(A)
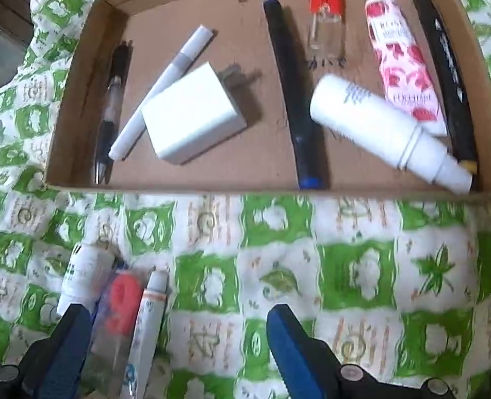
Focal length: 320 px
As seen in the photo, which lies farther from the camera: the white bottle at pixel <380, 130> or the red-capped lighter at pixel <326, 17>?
the red-capped lighter

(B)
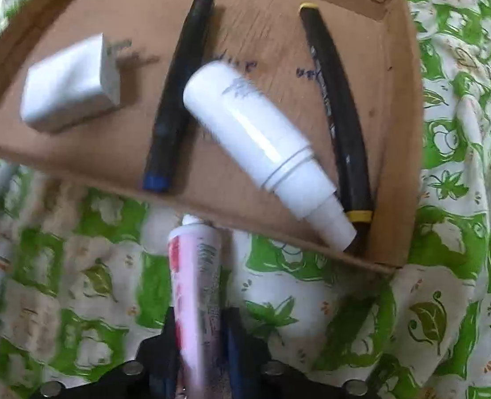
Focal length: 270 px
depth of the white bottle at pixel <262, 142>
4.2 inches

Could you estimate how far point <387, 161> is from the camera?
4.8 inches

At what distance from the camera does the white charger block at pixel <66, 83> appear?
4.6 inches

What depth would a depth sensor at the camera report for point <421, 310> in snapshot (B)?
3.6 inches

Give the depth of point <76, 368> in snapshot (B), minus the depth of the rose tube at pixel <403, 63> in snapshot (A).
-2.6 inches

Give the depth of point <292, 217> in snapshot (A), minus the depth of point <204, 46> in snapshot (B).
1.6 inches

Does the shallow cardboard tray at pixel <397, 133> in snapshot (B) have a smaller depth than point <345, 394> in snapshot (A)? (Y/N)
N

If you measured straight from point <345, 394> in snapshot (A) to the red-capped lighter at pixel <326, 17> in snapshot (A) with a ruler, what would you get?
9.0 inches

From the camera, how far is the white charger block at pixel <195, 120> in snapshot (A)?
7.4 inches

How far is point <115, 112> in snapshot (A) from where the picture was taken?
9.6 inches

